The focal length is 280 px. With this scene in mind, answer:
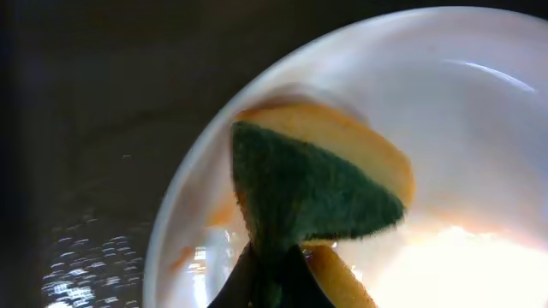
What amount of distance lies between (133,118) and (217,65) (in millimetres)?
36

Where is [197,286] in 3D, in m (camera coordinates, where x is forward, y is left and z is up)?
(0.107, 0.030, -0.051)

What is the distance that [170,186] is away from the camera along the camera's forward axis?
103mm

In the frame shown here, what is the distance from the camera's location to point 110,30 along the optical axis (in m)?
0.093

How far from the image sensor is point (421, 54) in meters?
0.102

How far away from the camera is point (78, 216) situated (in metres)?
0.101

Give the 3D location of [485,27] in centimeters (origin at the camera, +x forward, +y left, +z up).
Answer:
(10.2, -7.9, 4.7)

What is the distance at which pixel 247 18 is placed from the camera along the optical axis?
9.7 centimetres

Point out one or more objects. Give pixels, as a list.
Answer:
- yellow-and-green sponge [317, 192]

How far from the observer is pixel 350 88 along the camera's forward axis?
102 millimetres

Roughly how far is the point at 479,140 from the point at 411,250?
5.2 cm

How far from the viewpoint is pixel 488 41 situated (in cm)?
10.4

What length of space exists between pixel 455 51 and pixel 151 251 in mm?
138

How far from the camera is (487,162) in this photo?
11.1cm

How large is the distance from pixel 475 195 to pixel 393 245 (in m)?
0.039
